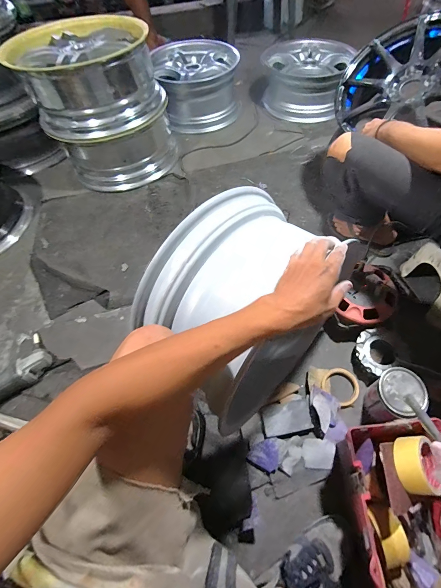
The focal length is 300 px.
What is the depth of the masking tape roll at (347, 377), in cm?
76.2
